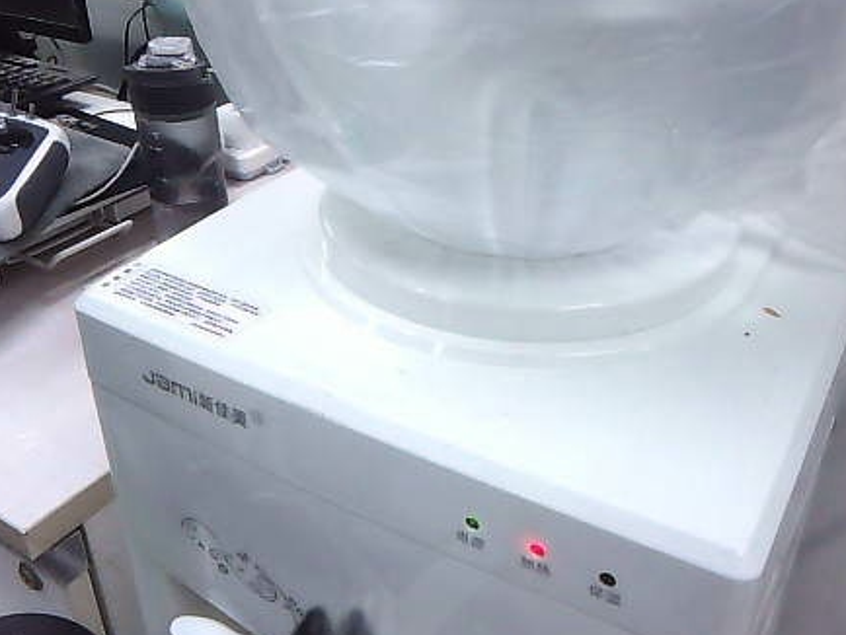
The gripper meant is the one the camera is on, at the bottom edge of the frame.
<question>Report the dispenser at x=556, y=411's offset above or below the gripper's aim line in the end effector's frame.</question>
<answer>Shift 12.8 cm down.</answer>
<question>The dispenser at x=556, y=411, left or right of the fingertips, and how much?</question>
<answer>5.7 cm right, more or less.</answer>
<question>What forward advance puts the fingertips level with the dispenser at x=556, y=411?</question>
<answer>Around 18.4 cm to go.</answer>
